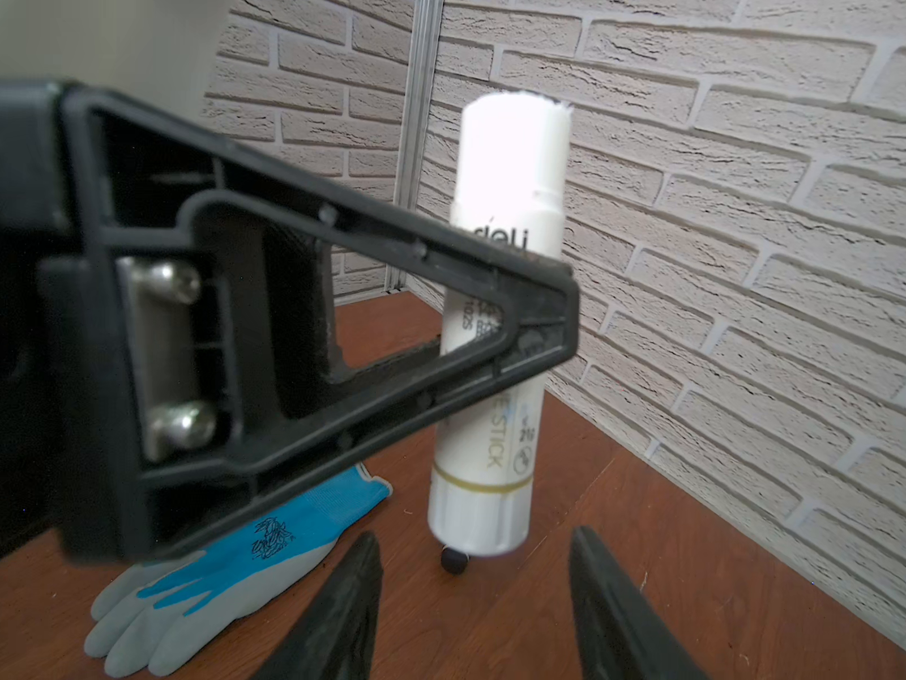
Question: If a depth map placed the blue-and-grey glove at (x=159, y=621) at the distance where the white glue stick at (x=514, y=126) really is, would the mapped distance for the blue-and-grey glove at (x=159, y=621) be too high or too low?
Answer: too low

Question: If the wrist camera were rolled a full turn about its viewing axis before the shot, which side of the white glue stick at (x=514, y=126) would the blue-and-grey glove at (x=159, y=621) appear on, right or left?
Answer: left

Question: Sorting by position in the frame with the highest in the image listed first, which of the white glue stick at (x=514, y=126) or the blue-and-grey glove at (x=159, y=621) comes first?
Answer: the white glue stick

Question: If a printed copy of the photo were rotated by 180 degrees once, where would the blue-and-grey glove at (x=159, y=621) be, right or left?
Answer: right

